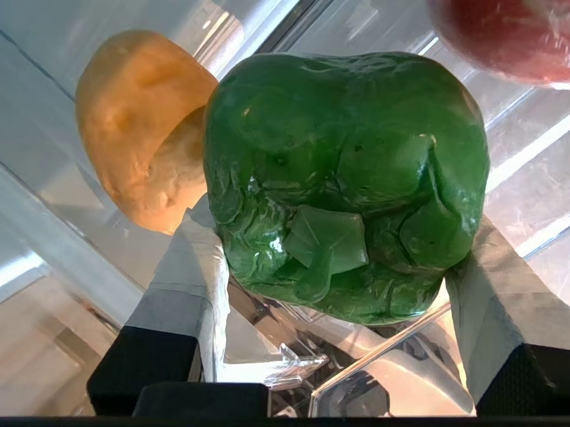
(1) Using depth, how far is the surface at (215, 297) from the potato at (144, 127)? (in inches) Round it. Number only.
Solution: 3
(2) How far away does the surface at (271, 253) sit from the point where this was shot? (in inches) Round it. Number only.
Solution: 4
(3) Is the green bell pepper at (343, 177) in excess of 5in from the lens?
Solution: no
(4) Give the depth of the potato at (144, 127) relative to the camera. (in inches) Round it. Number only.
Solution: 6
